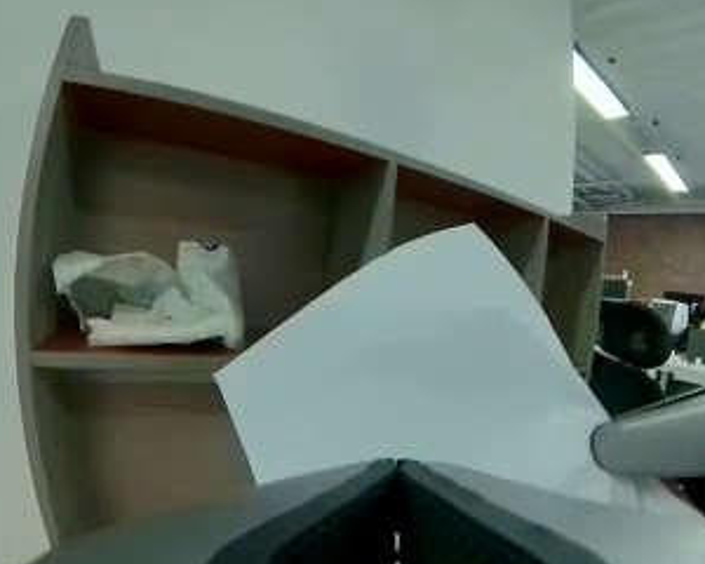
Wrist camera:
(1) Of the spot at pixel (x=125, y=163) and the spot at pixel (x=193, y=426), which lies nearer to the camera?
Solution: The spot at pixel (x=125, y=163)
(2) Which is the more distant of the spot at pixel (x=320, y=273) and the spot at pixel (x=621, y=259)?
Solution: The spot at pixel (x=621, y=259)
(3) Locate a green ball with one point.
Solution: I'd need a view that shows the green ball, and this one doesn't.
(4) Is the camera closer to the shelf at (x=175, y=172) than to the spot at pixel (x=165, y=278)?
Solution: No
